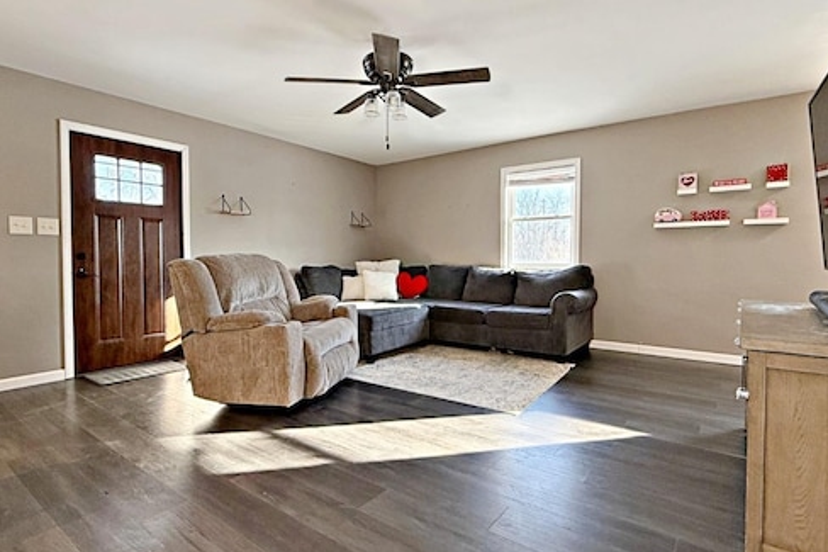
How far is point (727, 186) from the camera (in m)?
3.965
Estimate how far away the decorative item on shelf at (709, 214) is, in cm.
406.8
